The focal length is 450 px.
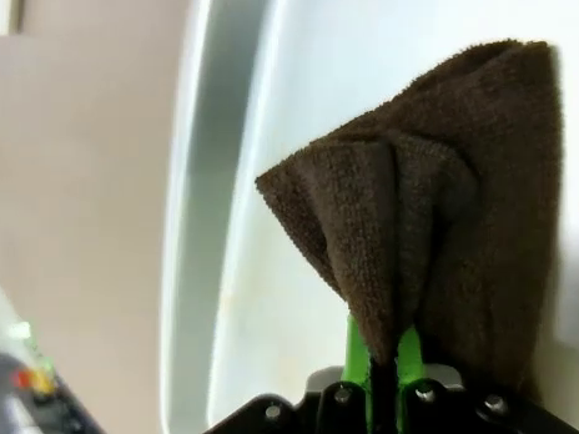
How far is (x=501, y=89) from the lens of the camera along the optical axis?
0.11m

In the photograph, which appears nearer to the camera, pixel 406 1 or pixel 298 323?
pixel 406 1

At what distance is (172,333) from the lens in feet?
0.74

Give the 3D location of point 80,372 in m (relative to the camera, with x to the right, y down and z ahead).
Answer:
(-0.202, 0.151, 0.393)

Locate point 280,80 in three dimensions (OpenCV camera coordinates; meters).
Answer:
(-0.004, -0.053, 0.172)

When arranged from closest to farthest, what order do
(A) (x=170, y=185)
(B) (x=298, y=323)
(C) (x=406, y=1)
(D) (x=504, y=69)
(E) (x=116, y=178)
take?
1. (D) (x=504, y=69)
2. (C) (x=406, y=1)
3. (B) (x=298, y=323)
4. (A) (x=170, y=185)
5. (E) (x=116, y=178)

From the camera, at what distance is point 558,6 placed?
0.10 m

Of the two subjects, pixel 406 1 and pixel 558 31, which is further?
pixel 406 1

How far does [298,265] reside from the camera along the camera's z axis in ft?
0.61

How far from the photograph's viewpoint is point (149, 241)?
0.833 ft

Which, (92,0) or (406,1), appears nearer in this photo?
(406,1)

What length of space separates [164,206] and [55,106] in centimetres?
14.8

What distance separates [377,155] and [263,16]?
0.299ft

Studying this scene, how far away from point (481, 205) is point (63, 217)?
0.31 metres

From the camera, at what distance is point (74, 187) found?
0.30 m

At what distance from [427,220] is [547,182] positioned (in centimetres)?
3.8

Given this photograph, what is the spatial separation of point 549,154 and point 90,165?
267 millimetres

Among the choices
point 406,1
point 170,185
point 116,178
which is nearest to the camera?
point 406,1

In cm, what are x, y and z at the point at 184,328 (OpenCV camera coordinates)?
(-5.5, 5.8, 22.7)

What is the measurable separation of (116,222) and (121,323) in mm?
78

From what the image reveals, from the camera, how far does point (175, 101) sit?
0.699ft

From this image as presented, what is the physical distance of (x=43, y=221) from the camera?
1.187ft

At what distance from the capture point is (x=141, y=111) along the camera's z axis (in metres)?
0.23
